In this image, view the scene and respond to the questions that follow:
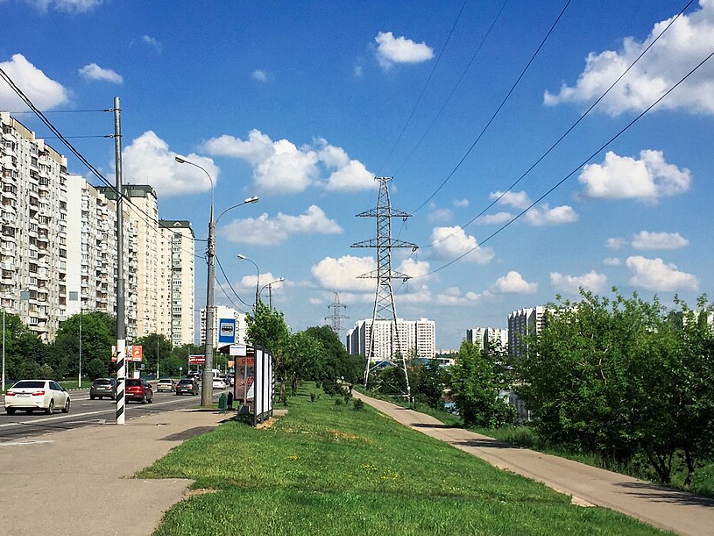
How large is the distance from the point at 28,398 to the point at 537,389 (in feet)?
71.8

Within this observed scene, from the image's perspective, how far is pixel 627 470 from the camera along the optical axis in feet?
90.2

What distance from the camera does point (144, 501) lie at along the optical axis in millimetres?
11334

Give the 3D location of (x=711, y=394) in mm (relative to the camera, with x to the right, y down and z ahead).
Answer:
(8577, 3050, 21606)

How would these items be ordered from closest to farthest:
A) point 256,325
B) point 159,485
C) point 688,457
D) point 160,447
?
1. point 159,485
2. point 160,447
3. point 688,457
4. point 256,325

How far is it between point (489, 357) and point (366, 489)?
121 feet

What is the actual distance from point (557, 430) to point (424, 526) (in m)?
22.4

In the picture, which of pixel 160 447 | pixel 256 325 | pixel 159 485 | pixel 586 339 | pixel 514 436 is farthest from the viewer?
pixel 256 325

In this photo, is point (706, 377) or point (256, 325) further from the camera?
point (256, 325)

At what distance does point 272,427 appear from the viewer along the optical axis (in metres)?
27.5

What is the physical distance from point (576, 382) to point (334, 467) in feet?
53.1

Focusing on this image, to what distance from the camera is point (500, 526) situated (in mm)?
10254

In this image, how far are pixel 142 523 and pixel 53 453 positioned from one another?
920 cm

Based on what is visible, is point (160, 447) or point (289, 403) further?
point (289, 403)

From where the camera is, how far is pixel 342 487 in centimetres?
1336

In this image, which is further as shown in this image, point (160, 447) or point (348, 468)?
point (160, 447)

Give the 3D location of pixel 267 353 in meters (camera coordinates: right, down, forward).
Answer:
(-3.00, 2.88, 29.52)

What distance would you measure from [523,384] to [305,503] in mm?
25320

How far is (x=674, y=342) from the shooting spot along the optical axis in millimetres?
25487

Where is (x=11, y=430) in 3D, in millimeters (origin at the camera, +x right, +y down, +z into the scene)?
(-10785, 5064, 27333)

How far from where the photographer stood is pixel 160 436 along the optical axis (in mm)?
23302

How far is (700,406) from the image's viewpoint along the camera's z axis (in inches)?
855

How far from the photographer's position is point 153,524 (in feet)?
31.5
